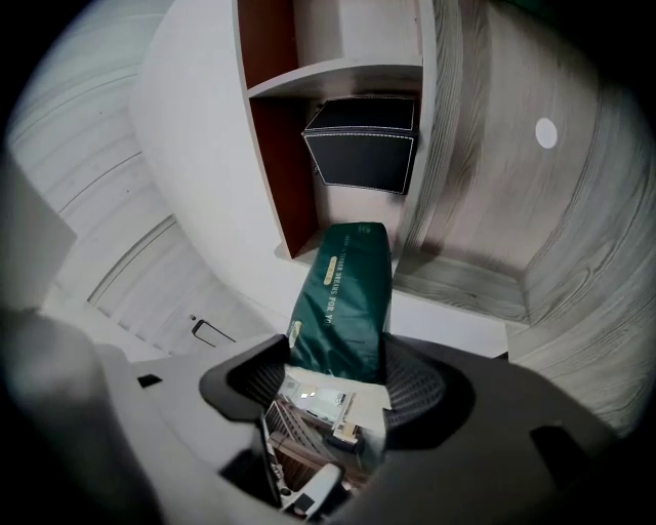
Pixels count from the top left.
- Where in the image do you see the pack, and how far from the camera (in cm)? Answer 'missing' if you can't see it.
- column 343, row 292, 10.2 cm
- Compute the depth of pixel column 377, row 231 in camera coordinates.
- 13.0 cm
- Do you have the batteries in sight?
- No
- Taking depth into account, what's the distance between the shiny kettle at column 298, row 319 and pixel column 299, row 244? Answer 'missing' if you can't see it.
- missing
